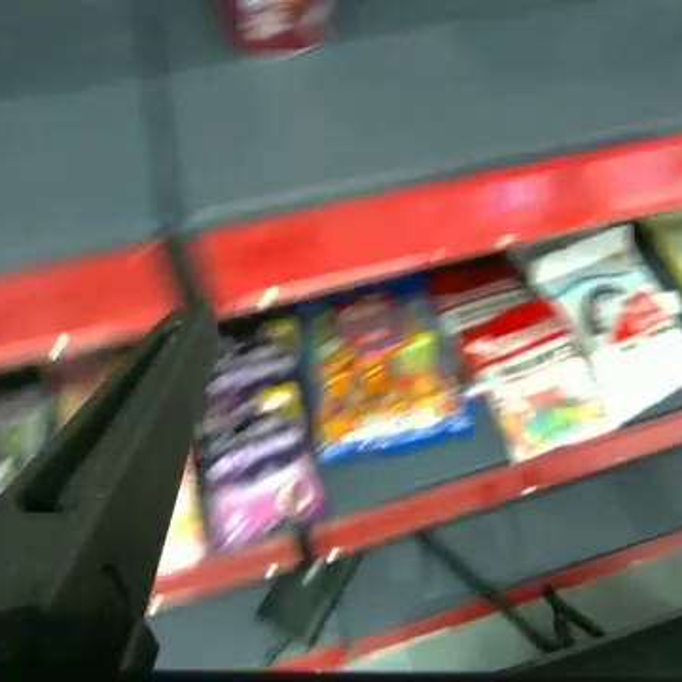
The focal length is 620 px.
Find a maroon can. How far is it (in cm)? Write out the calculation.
Position in the image: (269, 31)
Endpoints: (230, 28), (326, 28)
Size in the image = 326 − 230 = 96 px
Physical size ≈ 5.7 cm
Depth = focal length × physical size / size in the image = 620 × 5.7 / 96 = 36.8 cm
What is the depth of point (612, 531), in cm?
100.4
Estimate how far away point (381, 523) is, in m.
0.64
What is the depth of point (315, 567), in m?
0.91
